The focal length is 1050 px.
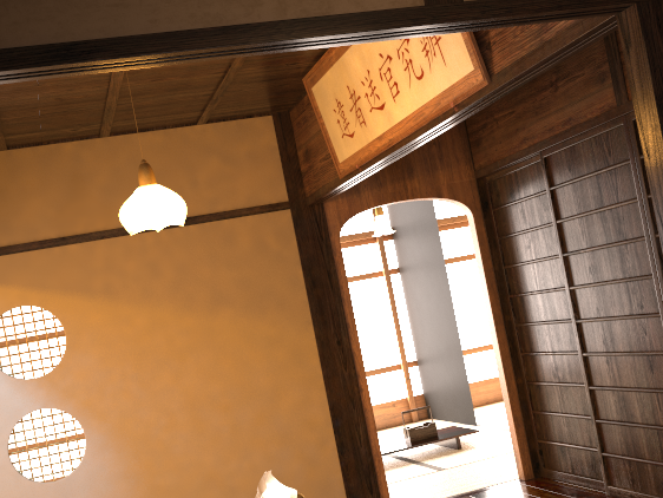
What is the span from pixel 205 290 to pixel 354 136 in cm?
161

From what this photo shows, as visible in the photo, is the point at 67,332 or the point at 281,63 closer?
the point at 281,63

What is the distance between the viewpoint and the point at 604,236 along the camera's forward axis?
214 inches

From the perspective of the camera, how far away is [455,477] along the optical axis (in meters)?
7.34

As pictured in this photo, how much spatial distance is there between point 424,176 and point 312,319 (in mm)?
1188

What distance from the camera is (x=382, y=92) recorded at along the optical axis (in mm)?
4693

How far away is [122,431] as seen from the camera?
612 cm

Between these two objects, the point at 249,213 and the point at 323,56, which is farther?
the point at 249,213

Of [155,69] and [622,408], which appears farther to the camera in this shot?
[622,408]

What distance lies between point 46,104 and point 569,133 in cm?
269

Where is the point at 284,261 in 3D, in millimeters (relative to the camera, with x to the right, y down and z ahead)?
(-284, 78, 6466)

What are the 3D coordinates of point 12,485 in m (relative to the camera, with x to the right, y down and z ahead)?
(-1.79, 1.33, 5.94)

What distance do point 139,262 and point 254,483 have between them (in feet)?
4.86

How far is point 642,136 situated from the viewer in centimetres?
286

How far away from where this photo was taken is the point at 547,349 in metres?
6.39

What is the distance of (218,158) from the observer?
6429 millimetres

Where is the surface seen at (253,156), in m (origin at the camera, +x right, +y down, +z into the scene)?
(-0.48, -0.57, 6.48)

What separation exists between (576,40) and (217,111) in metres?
3.37

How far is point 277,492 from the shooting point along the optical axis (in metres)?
5.36

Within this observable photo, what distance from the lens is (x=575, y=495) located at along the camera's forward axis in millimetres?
6014

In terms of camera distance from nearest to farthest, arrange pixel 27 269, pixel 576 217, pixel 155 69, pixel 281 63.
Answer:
pixel 155 69, pixel 281 63, pixel 576 217, pixel 27 269

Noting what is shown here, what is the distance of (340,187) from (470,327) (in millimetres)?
10288

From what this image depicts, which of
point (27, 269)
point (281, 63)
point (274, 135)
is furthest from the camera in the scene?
point (274, 135)
